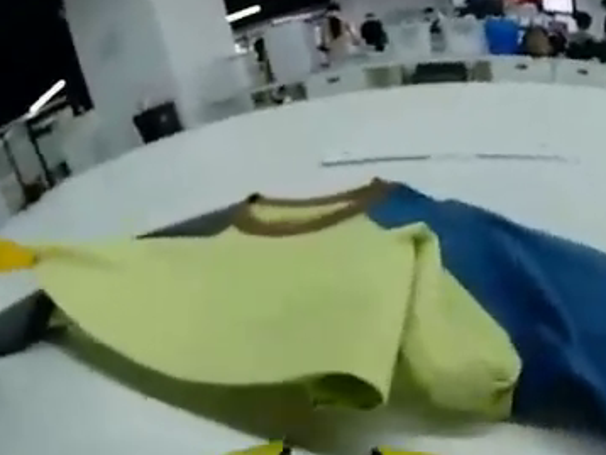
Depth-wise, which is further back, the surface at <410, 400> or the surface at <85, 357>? The surface at <85, 357>.
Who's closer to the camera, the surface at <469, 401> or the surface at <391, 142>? The surface at <469, 401>.
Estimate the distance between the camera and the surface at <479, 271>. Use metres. 0.173 m.
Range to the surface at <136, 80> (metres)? 2.598 m.
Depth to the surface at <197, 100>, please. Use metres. 2.718 m.
